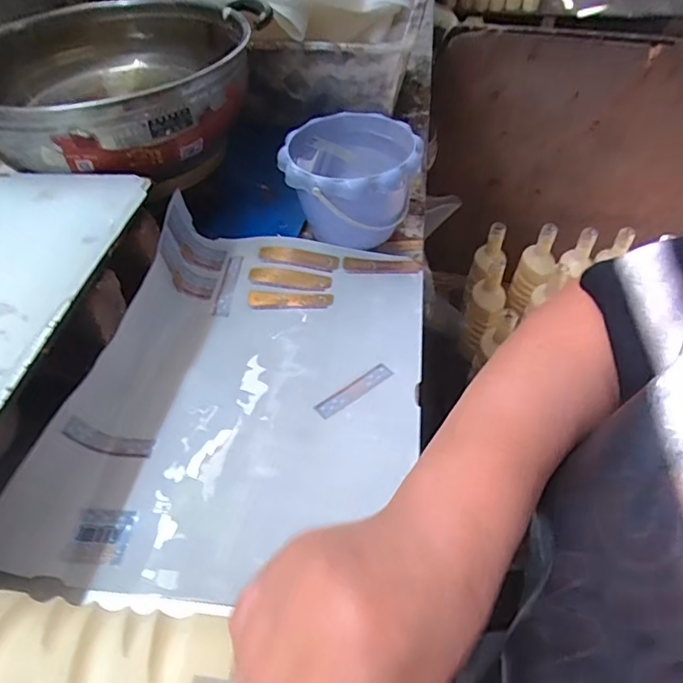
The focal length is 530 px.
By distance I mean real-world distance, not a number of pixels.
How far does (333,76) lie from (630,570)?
0.732 m

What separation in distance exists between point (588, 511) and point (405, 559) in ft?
0.282

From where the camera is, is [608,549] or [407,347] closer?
[608,549]

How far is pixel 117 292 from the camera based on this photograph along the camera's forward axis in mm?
470

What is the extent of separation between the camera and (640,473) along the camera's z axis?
219mm

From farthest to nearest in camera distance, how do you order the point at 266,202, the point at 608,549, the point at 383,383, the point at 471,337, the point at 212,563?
1. the point at 471,337
2. the point at 266,202
3. the point at 383,383
4. the point at 212,563
5. the point at 608,549

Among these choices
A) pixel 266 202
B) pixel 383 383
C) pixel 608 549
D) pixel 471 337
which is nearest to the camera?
pixel 608 549

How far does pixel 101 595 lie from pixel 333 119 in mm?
545

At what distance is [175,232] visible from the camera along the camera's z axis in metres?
0.586

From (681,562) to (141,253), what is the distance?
46.9 centimetres

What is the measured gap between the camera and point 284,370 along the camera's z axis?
535 millimetres

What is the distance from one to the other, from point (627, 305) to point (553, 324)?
42 millimetres

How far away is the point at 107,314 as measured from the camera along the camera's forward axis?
0.457 metres

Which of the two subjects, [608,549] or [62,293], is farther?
[62,293]

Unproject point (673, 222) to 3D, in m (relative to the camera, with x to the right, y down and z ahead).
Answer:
(0.849, -0.305, 1.351)

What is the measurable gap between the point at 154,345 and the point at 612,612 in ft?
1.447

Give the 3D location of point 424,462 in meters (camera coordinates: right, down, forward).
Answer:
(0.043, 0.063, 0.276)

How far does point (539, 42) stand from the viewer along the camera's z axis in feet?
4.126

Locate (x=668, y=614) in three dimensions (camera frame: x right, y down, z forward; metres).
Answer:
(0.119, 0.099, 0.192)

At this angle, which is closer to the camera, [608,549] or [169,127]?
[608,549]

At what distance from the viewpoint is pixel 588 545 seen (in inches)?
8.89

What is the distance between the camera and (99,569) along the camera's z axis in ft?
1.323

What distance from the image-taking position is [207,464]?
458mm
